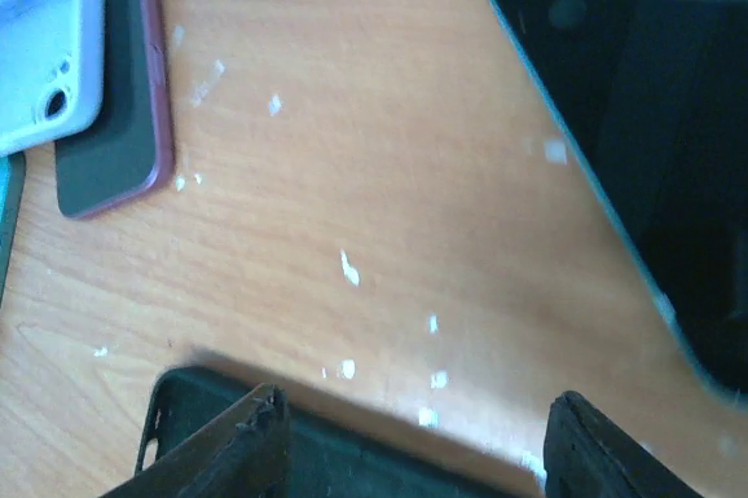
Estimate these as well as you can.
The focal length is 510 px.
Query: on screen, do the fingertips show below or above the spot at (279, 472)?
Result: above
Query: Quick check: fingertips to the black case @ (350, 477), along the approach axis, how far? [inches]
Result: about 1.2 inches
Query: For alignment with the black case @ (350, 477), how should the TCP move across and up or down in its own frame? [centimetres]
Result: 2.1 centimetres left; 6.2 centimetres down
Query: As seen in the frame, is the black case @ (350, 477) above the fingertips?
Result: no
